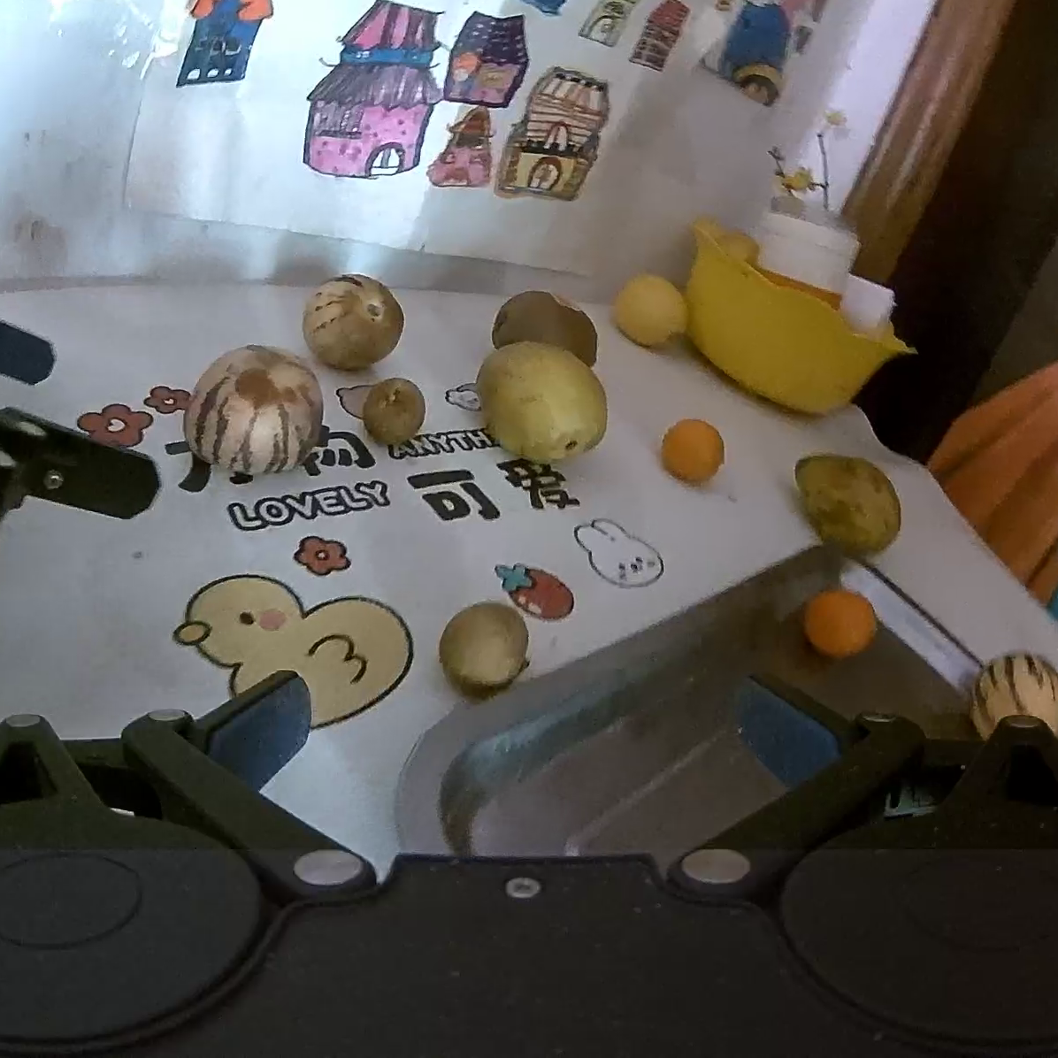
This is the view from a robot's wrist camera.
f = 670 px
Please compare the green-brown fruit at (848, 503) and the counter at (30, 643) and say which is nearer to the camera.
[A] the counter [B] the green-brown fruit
A
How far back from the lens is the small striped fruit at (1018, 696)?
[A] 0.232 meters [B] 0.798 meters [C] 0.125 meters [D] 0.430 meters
A
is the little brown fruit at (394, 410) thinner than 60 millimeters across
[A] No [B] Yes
B
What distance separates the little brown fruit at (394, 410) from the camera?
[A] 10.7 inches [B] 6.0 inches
A
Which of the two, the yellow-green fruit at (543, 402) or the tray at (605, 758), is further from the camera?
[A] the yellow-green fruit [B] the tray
A
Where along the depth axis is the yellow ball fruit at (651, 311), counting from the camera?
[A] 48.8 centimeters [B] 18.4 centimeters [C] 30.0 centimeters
A
